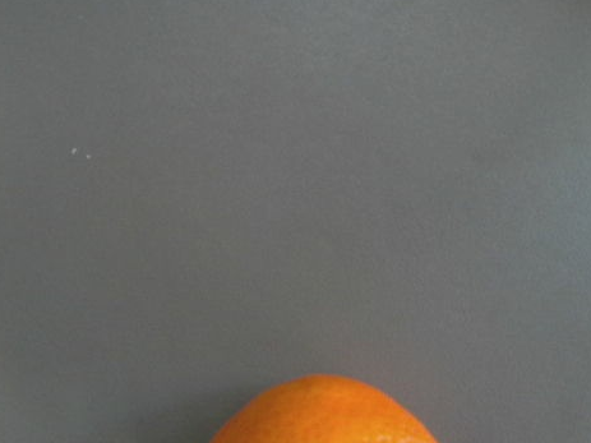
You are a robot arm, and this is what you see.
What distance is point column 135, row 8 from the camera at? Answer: 18.8 centimetres.
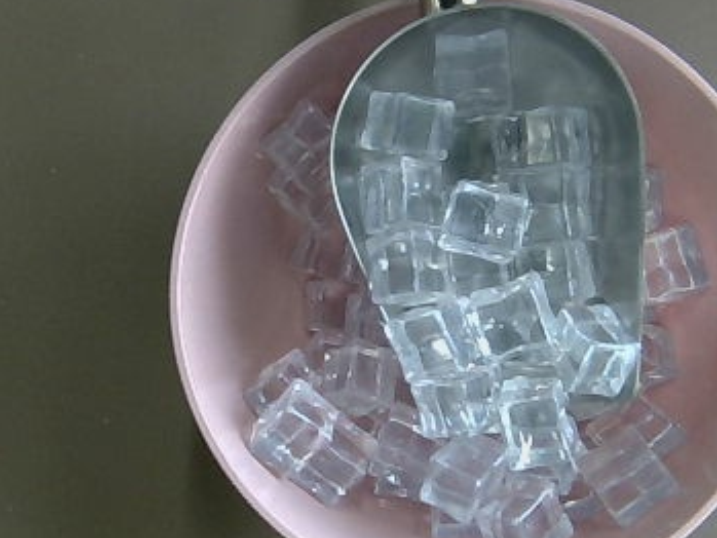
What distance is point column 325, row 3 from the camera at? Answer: 41.6 centimetres.
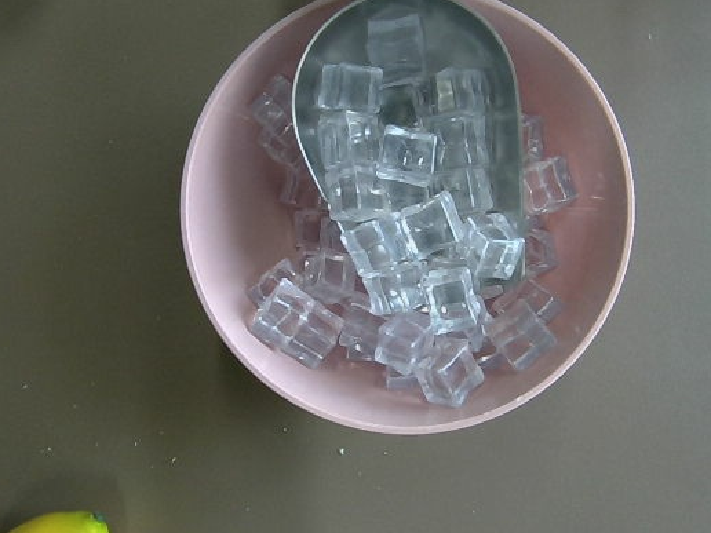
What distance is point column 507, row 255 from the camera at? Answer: 28.4 centimetres.
